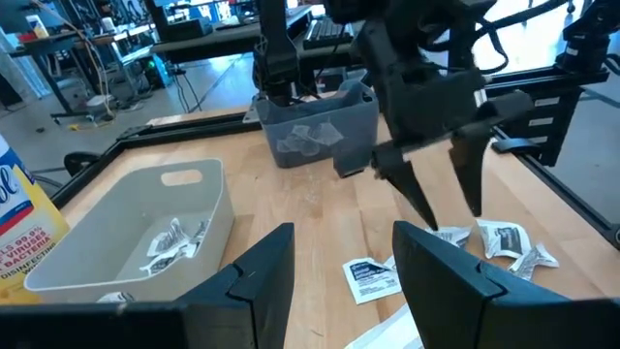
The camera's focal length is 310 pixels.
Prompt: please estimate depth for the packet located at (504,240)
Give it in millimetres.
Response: Its depth is about 312 mm.

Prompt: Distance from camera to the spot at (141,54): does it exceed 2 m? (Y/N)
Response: Y.

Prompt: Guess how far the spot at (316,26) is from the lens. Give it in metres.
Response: Somewhere near 1.075 m.

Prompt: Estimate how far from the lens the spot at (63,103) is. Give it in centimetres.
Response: Estimated at 387.8 cm.

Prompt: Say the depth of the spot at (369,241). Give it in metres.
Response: 0.352 m.

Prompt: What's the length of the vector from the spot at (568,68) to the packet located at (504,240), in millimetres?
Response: Looks like 530 mm.

